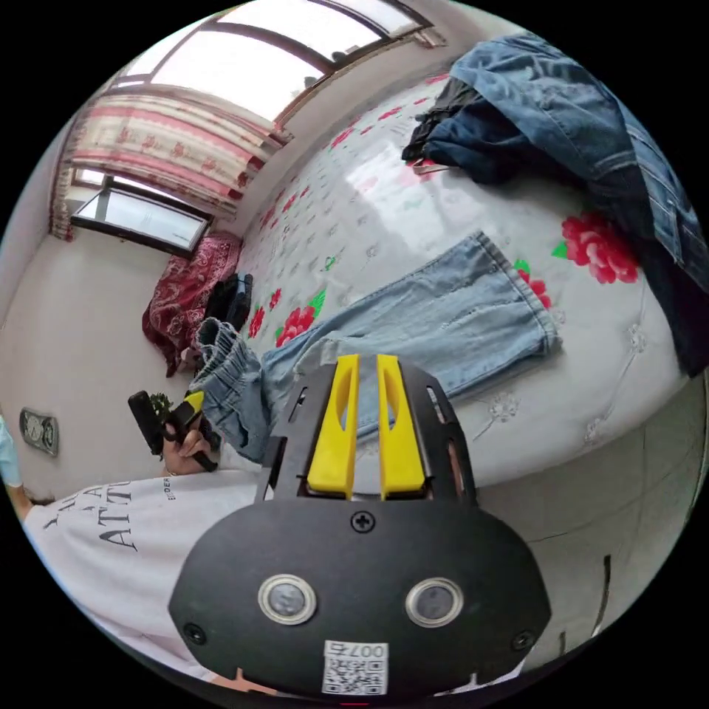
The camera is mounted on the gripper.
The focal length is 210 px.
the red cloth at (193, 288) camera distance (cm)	144.7
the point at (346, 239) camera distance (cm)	52.8
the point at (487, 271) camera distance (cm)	25.6
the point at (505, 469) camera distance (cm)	18.9
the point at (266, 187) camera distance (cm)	146.7
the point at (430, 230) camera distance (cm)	34.2
